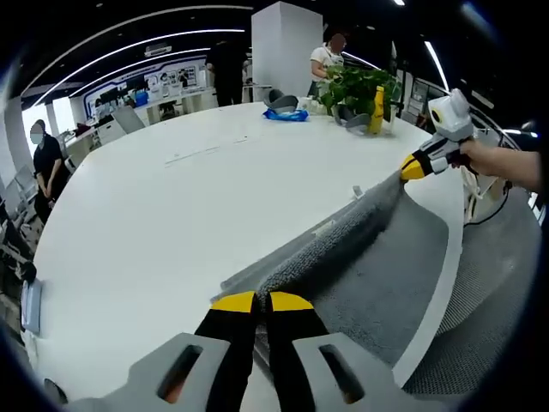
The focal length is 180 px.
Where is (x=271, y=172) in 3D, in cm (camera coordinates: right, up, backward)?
(0.7, 6.8, -34.0)

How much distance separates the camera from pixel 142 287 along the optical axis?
0.529 ft

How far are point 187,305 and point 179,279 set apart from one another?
0.110ft

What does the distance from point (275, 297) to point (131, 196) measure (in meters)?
0.346

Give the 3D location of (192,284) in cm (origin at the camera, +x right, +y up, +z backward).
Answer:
(-8.1, -8.2, -17.3)

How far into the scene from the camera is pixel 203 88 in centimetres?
228.4

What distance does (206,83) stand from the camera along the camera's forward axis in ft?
8.847

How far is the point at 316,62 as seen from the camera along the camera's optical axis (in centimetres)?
119.6

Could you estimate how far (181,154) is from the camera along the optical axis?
42.1 centimetres

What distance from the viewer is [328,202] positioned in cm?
27.6

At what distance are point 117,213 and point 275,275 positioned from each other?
31.6 centimetres

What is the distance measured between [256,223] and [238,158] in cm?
20.3

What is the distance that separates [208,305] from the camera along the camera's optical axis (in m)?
0.156

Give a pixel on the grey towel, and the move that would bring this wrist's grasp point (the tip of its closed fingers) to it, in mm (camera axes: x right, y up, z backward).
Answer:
(360, 257), offset (109, -6, -59)

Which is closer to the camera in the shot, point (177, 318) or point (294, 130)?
point (177, 318)

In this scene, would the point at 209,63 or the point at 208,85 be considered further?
the point at 208,85

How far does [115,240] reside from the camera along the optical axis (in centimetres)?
20.7
